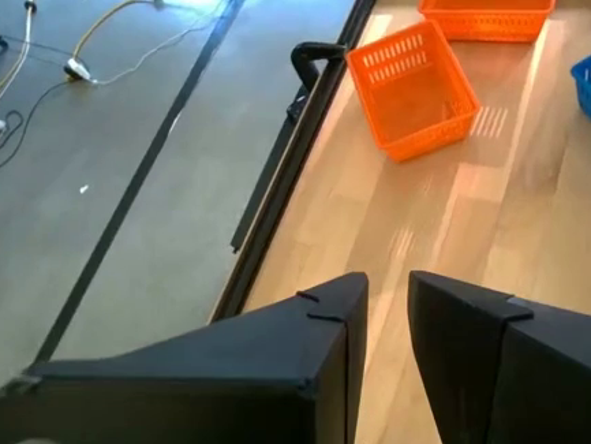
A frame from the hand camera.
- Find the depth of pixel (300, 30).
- 195.2 cm
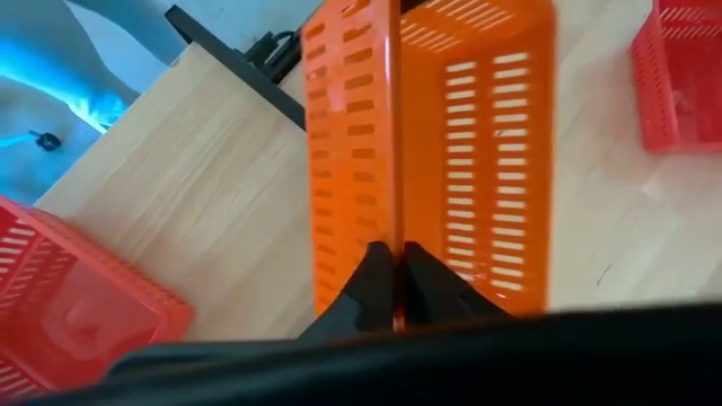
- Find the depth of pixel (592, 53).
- 39.0 cm
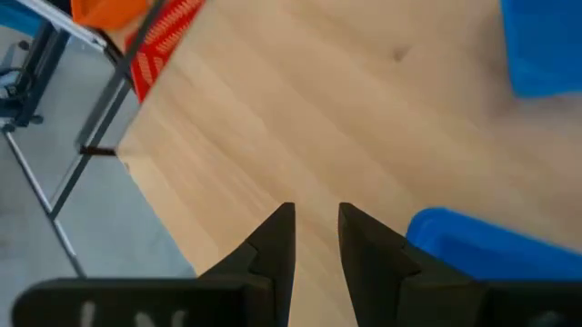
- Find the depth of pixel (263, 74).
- 20.5 cm
